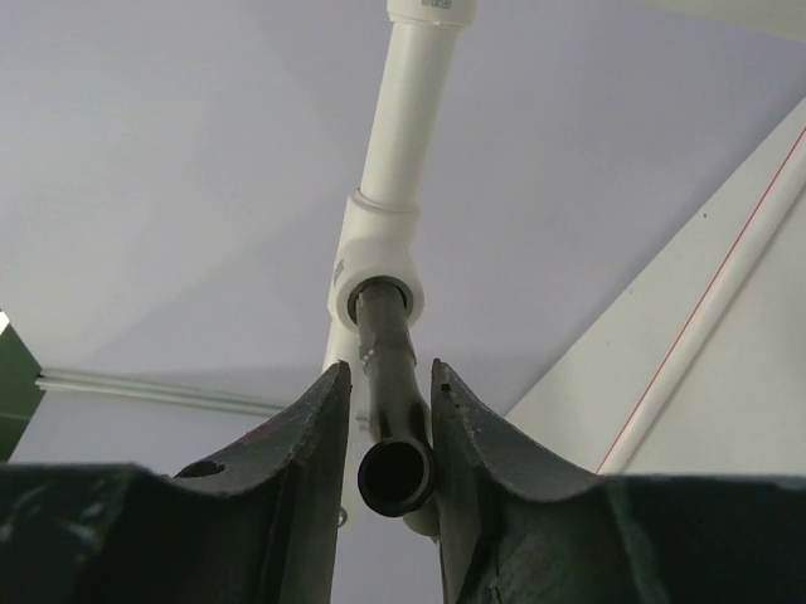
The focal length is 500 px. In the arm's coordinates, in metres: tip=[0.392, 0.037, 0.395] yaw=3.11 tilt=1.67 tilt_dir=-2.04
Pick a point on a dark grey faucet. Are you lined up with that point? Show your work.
Dark grey faucet: pixel (392, 417)
Spot straight below the gripper: (390, 373)
Gap right in the image ≈ 0.000 m
Gap up in the image ≈ -0.021 m
Image right, in the arm's axes = (cos(yaw), sin(yaw)) = (cos(3.11), sin(3.11)) = (-1.000, 0.032)
Image up, in the arm's axes = (-sin(yaw), cos(yaw)) = (-0.032, -1.000)
Move = gap right * image right + gap up * image up = 0.000 * (-1.000, 0.032) + (-0.021) * (-0.032, -1.000) = (0.001, 0.021) m
Target = tip + move = (0.392, 0.037) + (0.001, 0.021) = (0.393, 0.058) m
Length of the move = sqrt(0.001^2 + 0.021^2) = 0.021 m
Lined up (within 0.02 m)? 0.021 >= 0.02, so no
